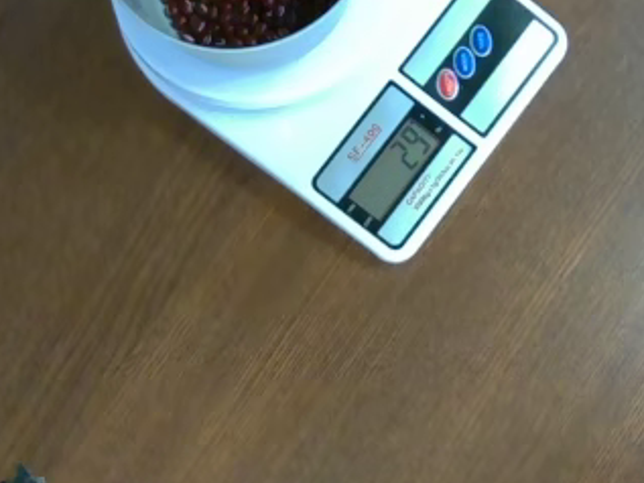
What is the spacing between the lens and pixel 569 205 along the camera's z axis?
0.342 m

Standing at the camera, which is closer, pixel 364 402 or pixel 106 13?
pixel 364 402

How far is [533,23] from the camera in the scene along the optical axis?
34.3 centimetres

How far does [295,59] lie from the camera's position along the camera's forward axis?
318mm

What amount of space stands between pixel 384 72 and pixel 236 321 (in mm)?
149

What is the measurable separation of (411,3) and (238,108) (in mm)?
104

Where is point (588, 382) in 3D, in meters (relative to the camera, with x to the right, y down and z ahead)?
(0.136, 0.072, 0.325)

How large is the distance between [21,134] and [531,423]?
313 millimetres

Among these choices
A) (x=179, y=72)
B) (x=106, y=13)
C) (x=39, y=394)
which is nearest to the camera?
(x=179, y=72)

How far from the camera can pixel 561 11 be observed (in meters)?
0.361

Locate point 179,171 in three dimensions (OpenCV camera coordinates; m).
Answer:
(-0.075, -0.037, 0.363)

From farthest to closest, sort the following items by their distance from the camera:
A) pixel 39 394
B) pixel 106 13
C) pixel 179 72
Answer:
pixel 106 13 → pixel 39 394 → pixel 179 72

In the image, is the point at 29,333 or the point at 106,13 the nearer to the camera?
the point at 29,333

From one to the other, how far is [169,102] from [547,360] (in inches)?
9.59

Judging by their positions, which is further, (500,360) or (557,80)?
(557,80)

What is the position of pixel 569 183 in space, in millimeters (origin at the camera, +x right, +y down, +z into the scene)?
(131, -30, 344)

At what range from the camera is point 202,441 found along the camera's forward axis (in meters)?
0.336

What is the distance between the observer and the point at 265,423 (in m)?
0.335

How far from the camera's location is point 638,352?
1.067ft

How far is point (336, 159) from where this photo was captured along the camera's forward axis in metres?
0.334

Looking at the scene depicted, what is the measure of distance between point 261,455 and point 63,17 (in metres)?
0.264

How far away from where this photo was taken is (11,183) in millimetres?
370

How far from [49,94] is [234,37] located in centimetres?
12.1
